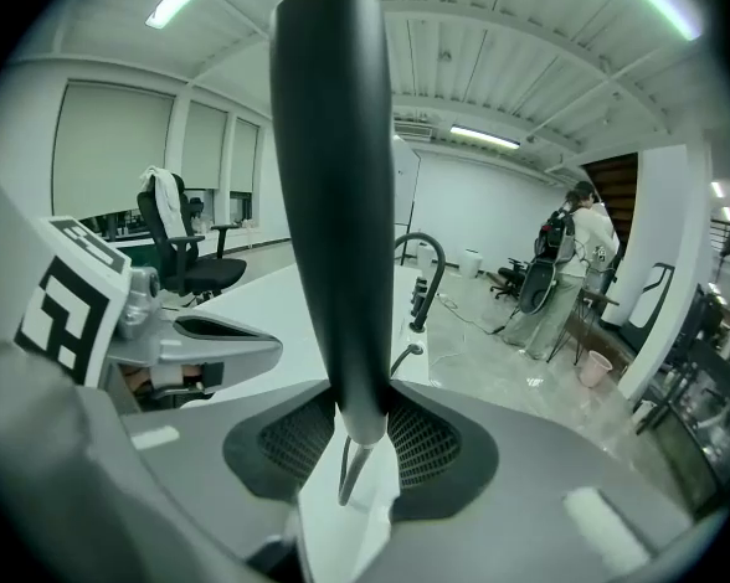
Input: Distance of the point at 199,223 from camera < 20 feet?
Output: Yep
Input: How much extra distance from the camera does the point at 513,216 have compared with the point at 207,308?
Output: 9.4 feet
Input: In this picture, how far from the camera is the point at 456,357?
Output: 4.3 feet
